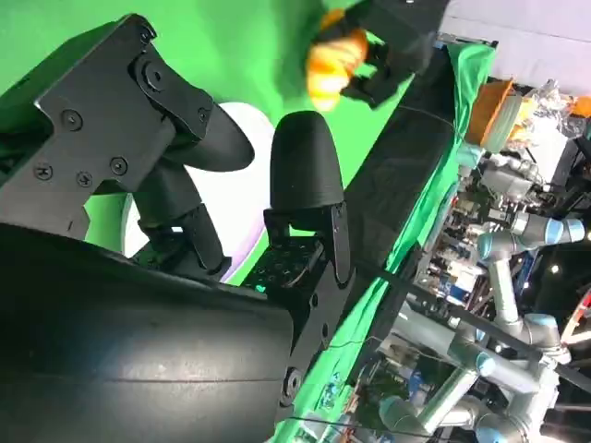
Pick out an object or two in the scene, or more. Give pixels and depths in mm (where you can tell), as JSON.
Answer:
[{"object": "held bread", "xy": [335, 55], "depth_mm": 358}, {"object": "plate", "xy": [242, 125]}]

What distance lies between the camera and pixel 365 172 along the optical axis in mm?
1057

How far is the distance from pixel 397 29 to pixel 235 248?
0.271 meters

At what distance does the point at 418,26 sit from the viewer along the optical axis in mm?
302

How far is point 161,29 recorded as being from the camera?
0.783ft

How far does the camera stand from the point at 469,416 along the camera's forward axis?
1024 mm

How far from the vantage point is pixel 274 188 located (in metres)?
0.118

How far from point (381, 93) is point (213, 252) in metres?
0.302

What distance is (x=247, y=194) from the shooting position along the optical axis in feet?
1.302

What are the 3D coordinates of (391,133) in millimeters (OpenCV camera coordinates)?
(285, -275, 1081)

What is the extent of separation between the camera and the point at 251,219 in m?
0.418

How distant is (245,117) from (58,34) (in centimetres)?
15.7

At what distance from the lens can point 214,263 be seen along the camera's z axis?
5.83 inches

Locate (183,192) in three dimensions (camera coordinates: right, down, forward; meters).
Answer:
(-0.041, -0.012, 0.131)
